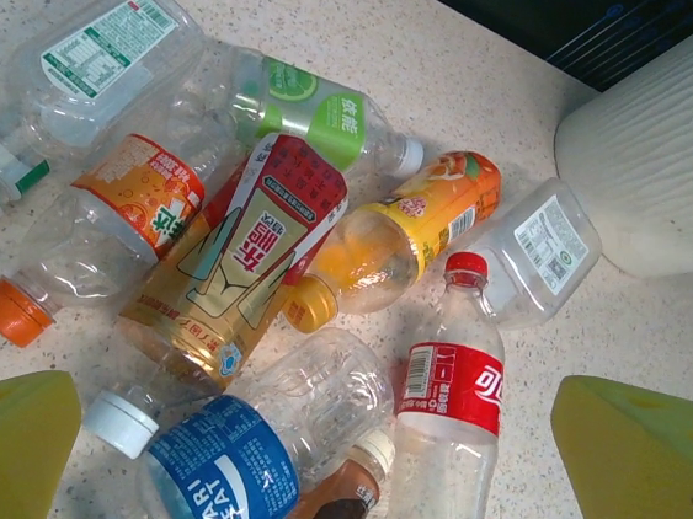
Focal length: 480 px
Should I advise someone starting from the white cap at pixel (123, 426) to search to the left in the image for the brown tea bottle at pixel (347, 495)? no
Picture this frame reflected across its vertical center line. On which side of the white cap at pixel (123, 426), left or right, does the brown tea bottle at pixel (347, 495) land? left
